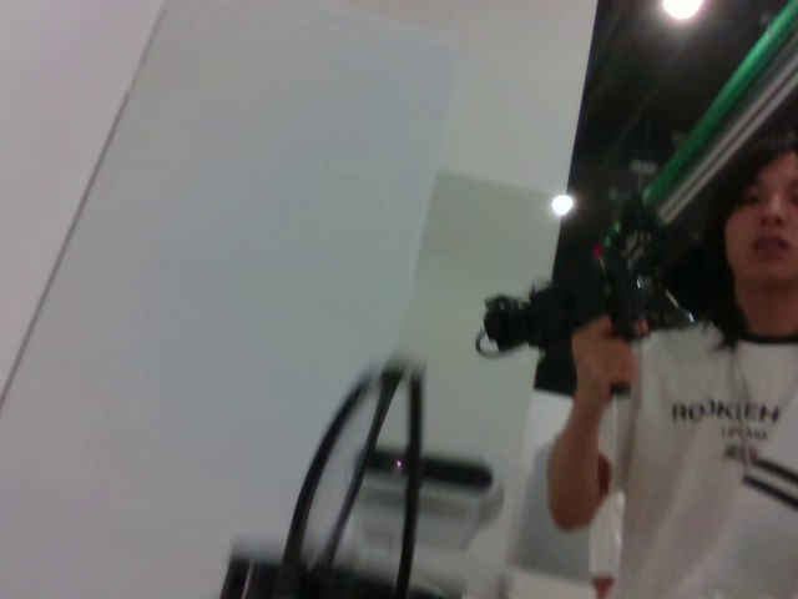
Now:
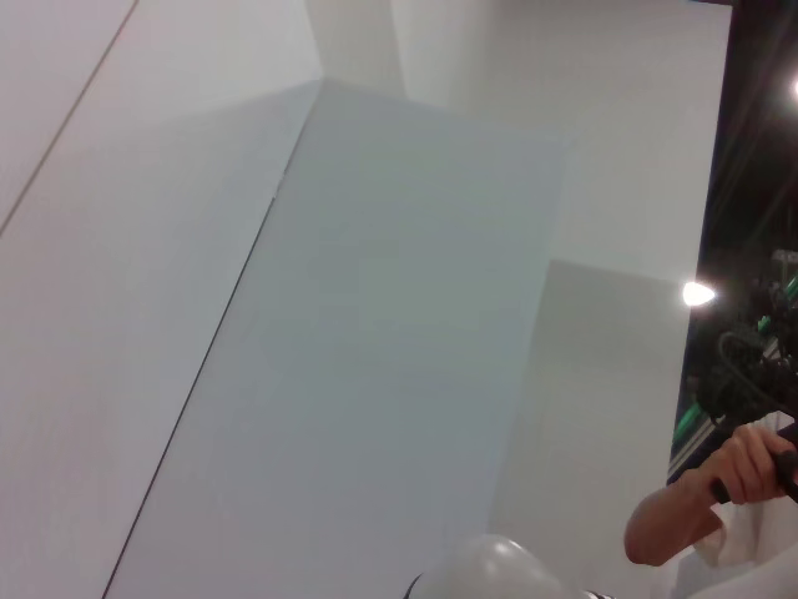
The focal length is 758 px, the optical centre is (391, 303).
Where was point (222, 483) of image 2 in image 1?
[81, 420]
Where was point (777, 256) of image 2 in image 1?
[634, 166]
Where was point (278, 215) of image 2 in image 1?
[134, 114]
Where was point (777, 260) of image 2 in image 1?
[634, 170]
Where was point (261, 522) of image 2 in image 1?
[128, 460]
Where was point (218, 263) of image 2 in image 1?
[64, 170]
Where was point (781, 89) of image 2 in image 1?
[647, 0]
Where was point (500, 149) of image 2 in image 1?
[385, 48]
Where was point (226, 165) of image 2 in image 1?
[68, 53]
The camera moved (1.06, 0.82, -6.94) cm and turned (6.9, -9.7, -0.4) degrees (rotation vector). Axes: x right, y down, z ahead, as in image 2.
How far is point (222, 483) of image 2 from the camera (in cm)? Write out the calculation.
Match in image 1: (81, 420)
Lens distortion: small
Corrected for the turn = (81, 420) rotated by (-6.9, 9.7, 0.4) degrees = (216, 505)
Disparity in y = 505 - 483 = 22 px
Pixels from centre = 505 - 303 = 202 px
Depth = (focal length * move down - pixels from centre * move ahead) / disparity = (758 * 0.82 - 202 * (-6.94)) / 22 = (621.56 - (-1401.88)) / 22 = 2023.44 / 22 = 92.0 cm
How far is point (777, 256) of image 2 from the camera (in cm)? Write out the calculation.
Match in image 1: (634, 166)
Lens distortion: small
Corrected for the turn = (634, 166) rotated by (-6.9, 9.7, 0.4) degrees = (781, 255)
Disparity in x = 781 - 777 = 4 px, too small to triangulate
Depth: about 465.6 cm
